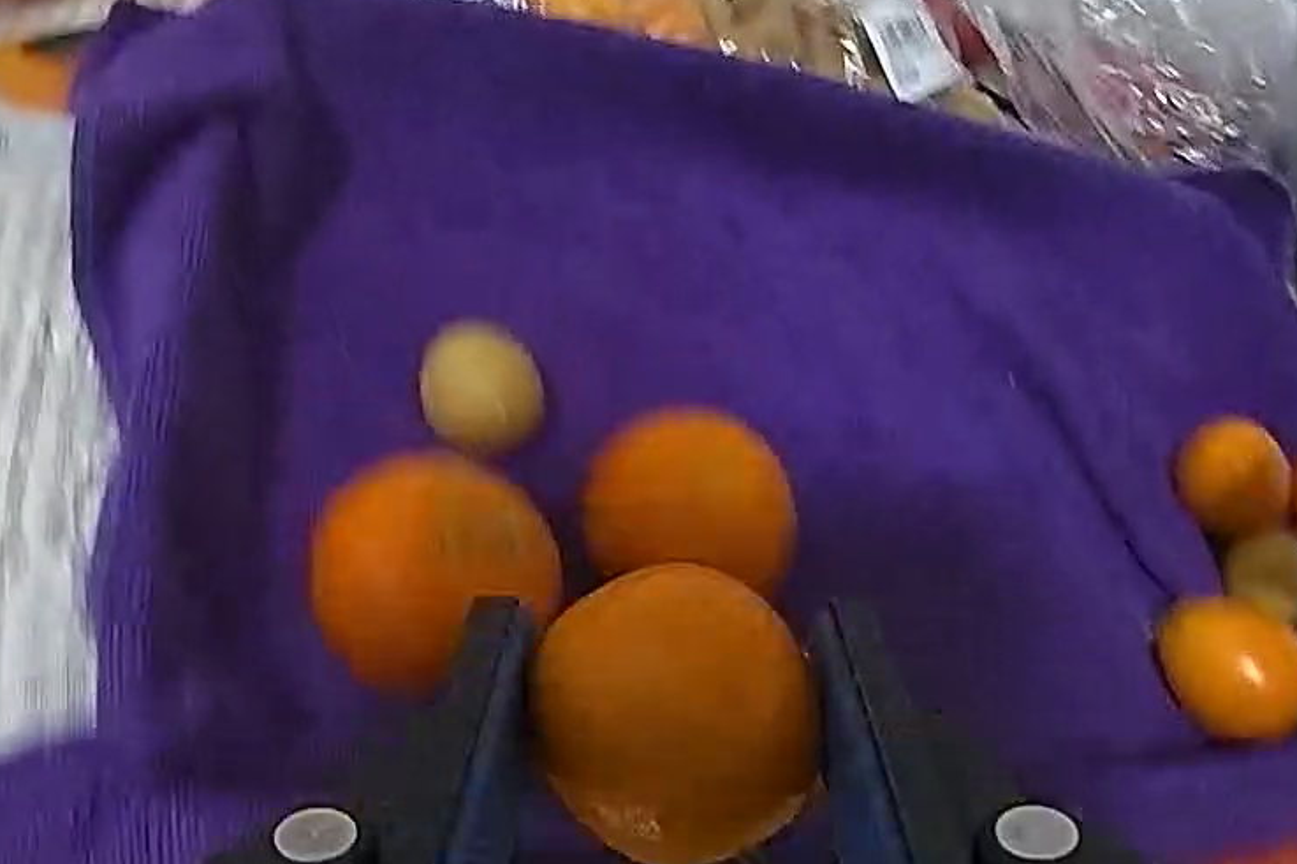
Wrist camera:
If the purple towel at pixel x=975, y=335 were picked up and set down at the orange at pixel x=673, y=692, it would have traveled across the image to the left.
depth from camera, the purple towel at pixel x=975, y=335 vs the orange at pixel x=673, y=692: farther
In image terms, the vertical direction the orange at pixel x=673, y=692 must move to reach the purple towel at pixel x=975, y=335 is up.
